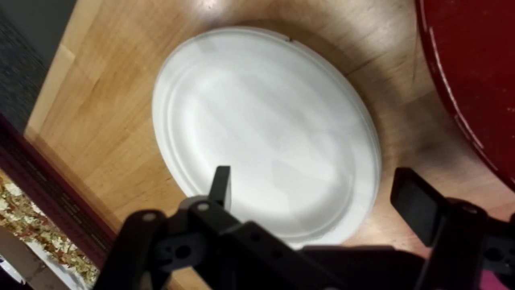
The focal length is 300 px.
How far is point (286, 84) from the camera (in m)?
0.154
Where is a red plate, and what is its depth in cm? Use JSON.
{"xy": [465, 27], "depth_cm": 10.0}
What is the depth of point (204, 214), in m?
0.109
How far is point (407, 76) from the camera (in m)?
0.136
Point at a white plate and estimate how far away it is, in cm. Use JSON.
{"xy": [260, 112], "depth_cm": 17.6}
